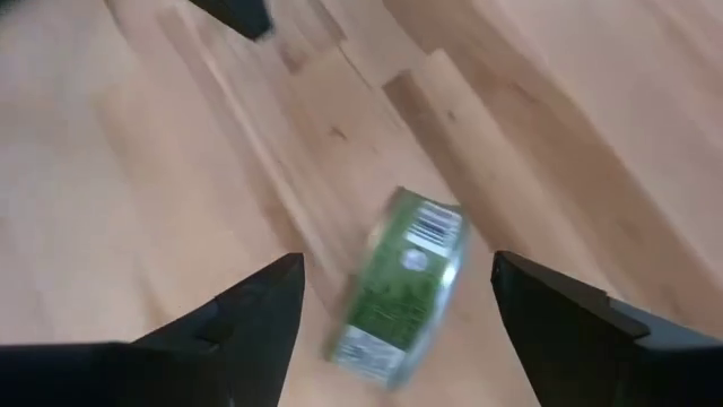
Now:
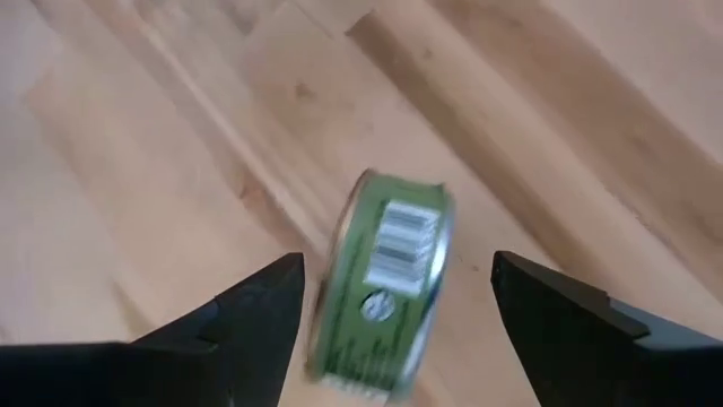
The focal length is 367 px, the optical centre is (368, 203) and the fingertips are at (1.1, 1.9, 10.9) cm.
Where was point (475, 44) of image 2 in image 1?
[494, 115]
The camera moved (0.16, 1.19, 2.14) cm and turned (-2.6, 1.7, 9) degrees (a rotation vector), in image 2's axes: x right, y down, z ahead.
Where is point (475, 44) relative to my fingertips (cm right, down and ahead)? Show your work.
Match in image 1: (494, 115)
Lens distortion: small
With the camera's turn undone = (494, 115) rotated by (2.6, -1.7, -9) degrees = (467, 80)
Parallax in y = 80 - 44 = 36 px
Pixels from centre = 80 - 203 = -123 px
Depth = (focal length * move down - pixels from centre * move ahead) / parallax = (367 * 1.19 - (-123) * 2.14) / 36 = (436.73 - (-263.22)) / 36 = 699.95 / 36 = 19.4 cm
Right of the camera = (x - centre x) * depth / focal length = (475 - 368) * 19.4 / 367 = 5.7 cm
Down from the camera = (y - centre y) * depth / focal length = (44 - 203) * 19.4 / 367 = -8.4 cm
Offset = (right, down, depth) - fingertips = (5.7, -8.4, 19.4) - (1.1, 1.9, 10.9) = (4.6, -10.3, 8.5) cm
Between the fingers? no
